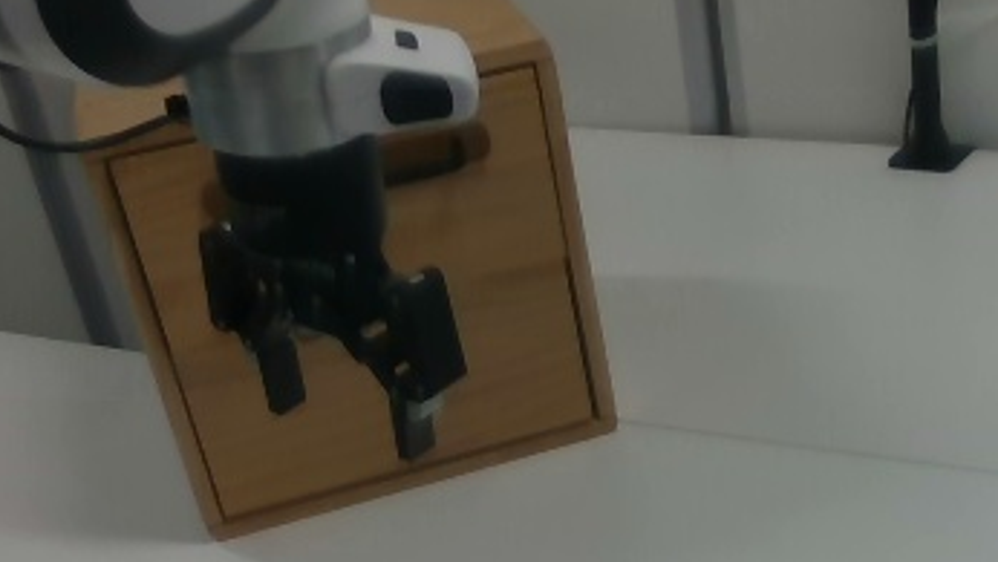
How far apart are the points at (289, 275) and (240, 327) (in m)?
0.068
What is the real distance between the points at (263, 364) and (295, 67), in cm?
19.6
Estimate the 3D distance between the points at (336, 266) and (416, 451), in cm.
10.2
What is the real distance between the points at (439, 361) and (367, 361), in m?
0.035
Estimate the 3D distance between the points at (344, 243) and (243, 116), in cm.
7.7
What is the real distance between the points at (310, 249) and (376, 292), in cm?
3.9
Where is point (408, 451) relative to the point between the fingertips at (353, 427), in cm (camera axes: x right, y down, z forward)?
3.4, 1.3, -3.5
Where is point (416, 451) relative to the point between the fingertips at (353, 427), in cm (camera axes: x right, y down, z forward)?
3.8, 1.3, -3.4
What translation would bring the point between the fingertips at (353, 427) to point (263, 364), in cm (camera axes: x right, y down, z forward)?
-4.6, -3.3, -0.3
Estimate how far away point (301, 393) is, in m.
0.936
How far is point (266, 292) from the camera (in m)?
0.862
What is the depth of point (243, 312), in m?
0.911
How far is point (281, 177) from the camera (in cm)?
79.2
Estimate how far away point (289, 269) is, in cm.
85.5
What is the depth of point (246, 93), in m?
0.763
